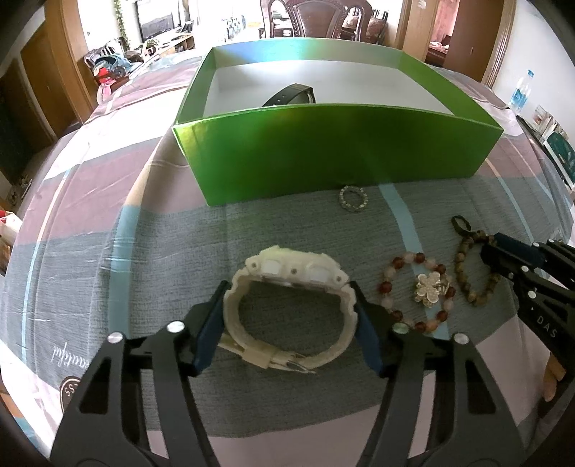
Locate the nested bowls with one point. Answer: I don't see the nested bowls anywhere in the frame.
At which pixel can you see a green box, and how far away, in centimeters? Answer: (323, 151), 13 centimeters
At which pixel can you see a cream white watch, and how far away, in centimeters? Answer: (291, 309), 12 centimeters
